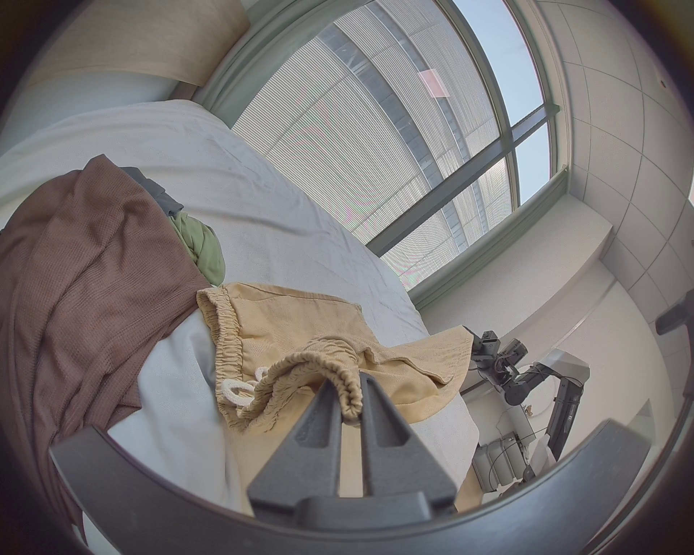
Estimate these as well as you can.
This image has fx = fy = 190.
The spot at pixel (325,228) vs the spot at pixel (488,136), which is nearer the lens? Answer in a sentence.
In this photo, of the spot at pixel (325,228) and the spot at pixel (488,136), the one closer to the camera is the spot at pixel (325,228).
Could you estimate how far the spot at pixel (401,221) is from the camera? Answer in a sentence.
By my estimate, the spot at pixel (401,221) is 1.484m from the camera.
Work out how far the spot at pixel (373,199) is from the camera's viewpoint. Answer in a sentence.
The depth at the spot at pixel (373,199) is 1.304m.
